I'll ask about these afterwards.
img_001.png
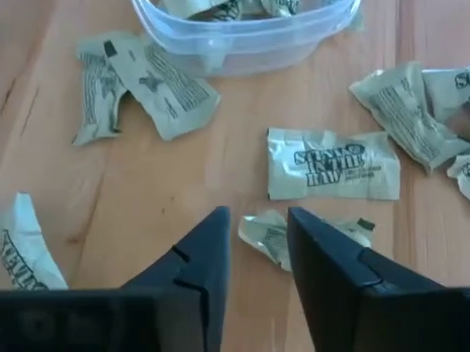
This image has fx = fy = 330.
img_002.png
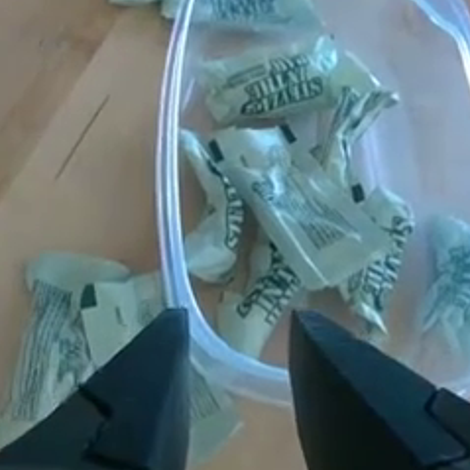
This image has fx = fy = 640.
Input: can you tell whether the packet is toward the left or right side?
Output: Right.
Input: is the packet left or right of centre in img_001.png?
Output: Right.
